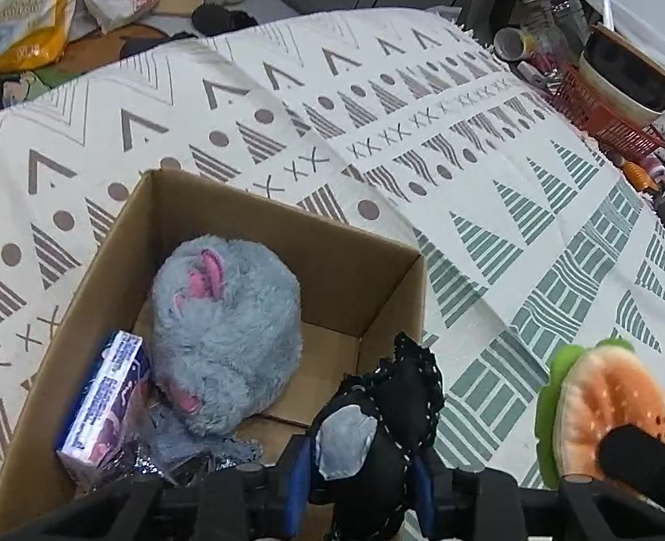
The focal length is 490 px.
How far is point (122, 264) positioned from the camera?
22.9 cm

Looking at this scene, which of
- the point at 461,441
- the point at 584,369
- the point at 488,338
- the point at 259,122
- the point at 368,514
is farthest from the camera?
the point at 259,122

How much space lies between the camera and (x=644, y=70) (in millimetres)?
534

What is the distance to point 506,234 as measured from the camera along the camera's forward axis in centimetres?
43.7

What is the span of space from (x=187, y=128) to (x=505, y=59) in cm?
62.9

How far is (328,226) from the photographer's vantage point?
0.25 meters

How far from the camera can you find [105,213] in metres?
0.31

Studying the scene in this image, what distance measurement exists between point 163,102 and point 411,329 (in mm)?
290

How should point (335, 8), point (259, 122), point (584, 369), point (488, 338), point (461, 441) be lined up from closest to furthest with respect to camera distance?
point (584, 369), point (461, 441), point (488, 338), point (259, 122), point (335, 8)

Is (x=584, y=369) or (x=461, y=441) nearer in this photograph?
(x=584, y=369)

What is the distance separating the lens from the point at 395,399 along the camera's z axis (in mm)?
134

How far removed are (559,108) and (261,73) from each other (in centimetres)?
46.5

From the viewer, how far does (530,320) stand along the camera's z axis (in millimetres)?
373

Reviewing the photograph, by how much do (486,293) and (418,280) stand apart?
154 mm

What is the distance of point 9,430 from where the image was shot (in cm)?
22.1

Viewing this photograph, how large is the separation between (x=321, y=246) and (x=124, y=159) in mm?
187

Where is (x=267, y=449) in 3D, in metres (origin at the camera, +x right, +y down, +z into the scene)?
(-0.037, 0.099, 0.260)

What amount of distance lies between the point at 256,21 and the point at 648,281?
1270mm

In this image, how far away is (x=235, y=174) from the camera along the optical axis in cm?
36.5

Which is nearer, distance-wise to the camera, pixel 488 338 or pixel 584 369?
pixel 584 369

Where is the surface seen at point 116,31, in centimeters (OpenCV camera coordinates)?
(-56.9, -64.3, 108.9)

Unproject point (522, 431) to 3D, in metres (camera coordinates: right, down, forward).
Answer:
(0.137, 0.113, 0.319)

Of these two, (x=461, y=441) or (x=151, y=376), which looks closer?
(x=151, y=376)
